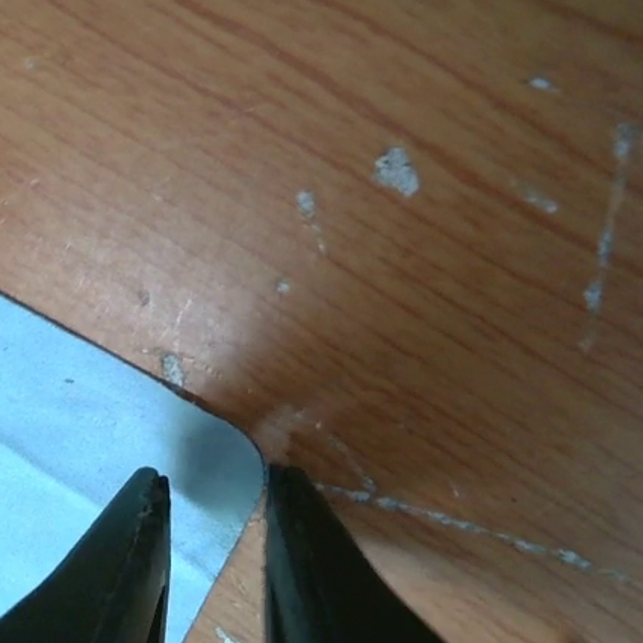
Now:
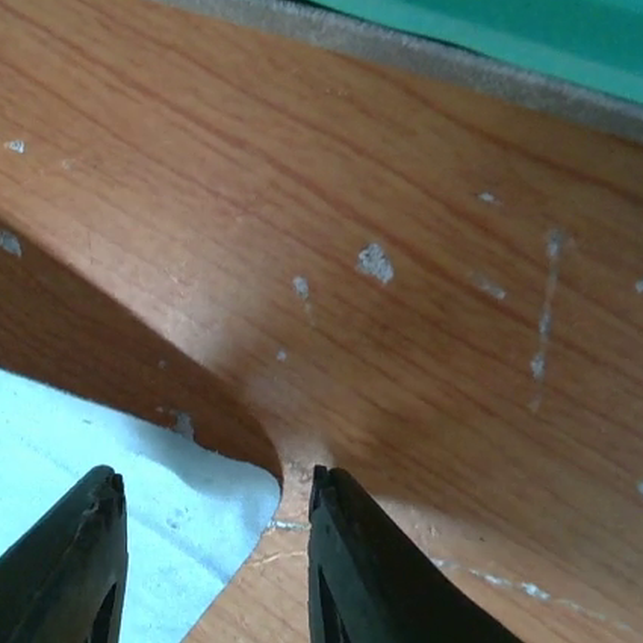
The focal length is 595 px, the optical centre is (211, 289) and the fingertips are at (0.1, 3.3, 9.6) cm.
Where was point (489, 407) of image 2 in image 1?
[530, 347]
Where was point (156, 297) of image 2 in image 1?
[137, 219]
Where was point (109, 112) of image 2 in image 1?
out of view
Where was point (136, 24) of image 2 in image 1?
out of view
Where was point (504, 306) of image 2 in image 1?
[555, 222]
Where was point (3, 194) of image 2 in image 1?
out of view
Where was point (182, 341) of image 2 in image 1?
[167, 271]
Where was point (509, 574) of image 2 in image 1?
[543, 539]
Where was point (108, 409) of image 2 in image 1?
[90, 347]
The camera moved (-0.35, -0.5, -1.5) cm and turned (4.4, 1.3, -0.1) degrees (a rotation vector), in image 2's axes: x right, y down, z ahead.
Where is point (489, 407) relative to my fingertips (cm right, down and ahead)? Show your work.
Match in image 1: (530, 347)
Lens distortion: small
Without the rotation = (530, 347) rotated by (-4.4, -1.3, 0.1) degrees = (516, 393)
Shift in x = 516 - 489 = 27 px
Pixels from centre = 516 - 211 = 305 px
Depth = (focal length * move right - pixels from centre * move ahead) / shift = (595 * (-0.35) - 305 * (-1.5)) / 27 = (-208.25 - (-457.5)) / 27 = 249.25 / 27 = 9.2 cm
Right of the camera = (x - centre x) * depth / focal length = (489 - 211) * 9.2 / 595 = 4.3 cm
Down from the camera = (y - centre y) * depth / focal length = (407 - 289) * 9.2 / 595 = 1.8 cm
Offset = (right, down, depth) - fingertips = (4.3, 1.8, 9.2) - (0.1, 3.3, 9.6) = (4.2, -1.5, -0.4) cm
If I closed now, would that point be between the fingertips? maybe
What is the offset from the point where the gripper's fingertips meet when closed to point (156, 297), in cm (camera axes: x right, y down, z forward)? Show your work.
Match in image 1: (137, 219)
Lens distortion: small
Without the rotation = (137, 219) rotated by (-4.4, -1.3, 0.1) degrees = (124, 265)
Shift in x = 124 - 156 = -32 px
Pixels from centre = 124 - 211 = -87 px
Depth = (focal length * move right - pixels from centre * move ahead) / shift = (595 * (-0.35) - (-87) * (-1.5)) / (-32) = (-208.25 - 130.5) / (-32) = -338.75 / (-32) = 10.6 cm
Right of the camera = (x - centre x) * depth / focal length = (156 - 211) * 10.6 / 595 = -1.0 cm
Down from the camera = (y - centre y) * depth / focal length = (297 - 289) * 10.6 / 595 = 0.1 cm
Offset = (right, down, depth) - fingertips = (-1.0, 0.1, 10.6) - (0.1, 3.3, 9.6) = (-1.1, -3.2, 1.0) cm
If I closed now, would that point be between the fingertips? no
